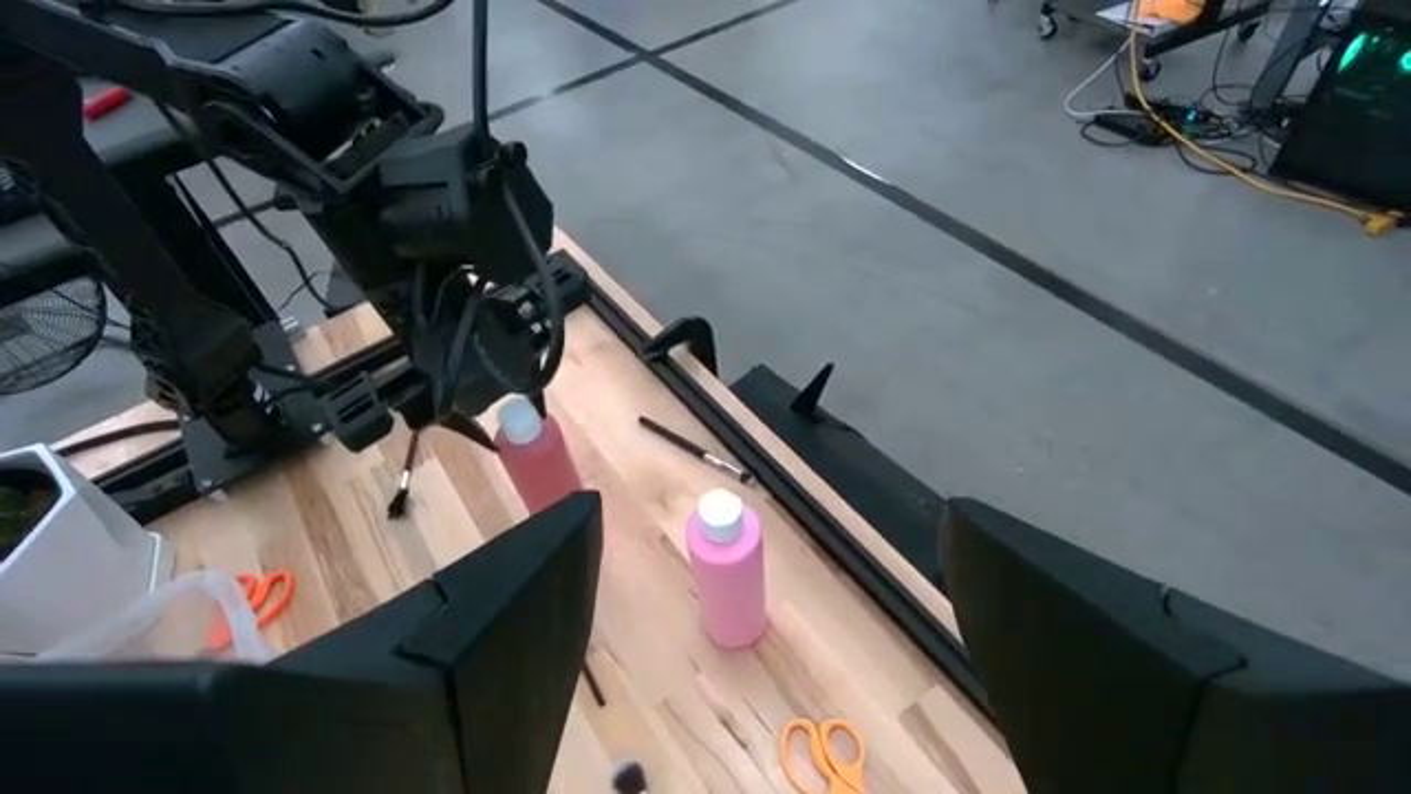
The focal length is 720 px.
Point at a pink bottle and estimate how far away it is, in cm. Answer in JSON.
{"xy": [722, 528], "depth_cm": 44.0}
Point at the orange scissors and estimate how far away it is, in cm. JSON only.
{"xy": [267, 587], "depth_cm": 61.7}
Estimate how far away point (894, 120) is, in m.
2.79
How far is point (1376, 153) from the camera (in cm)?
212.4
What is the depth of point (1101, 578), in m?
0.07
